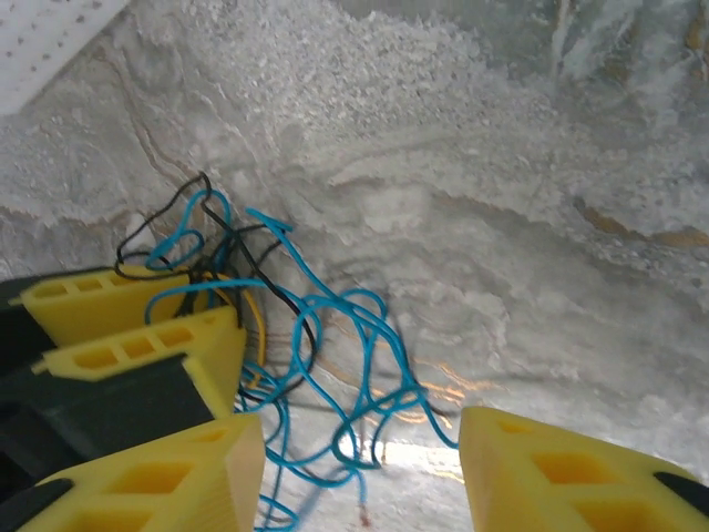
The 3D distance between the surface at 583,402 and the surface at 149,221 comes to 192 mm.
The real-world distance between the surface at 89,311 and the surface at 688,346 is approximately 190 mm.
The surface at 528,280 sits 128 mm from the camera.
The image puts the surface at 688,346 at a depth of 111 mm.
Relative to the camera, the surface at 583,402 sits at a depth of 123 mm.
The segment joining the surface at 528,280 and the surface at 304,217 has a length of 82 mm.
From the lens, the surface at 89,311 is about 158 mm away.
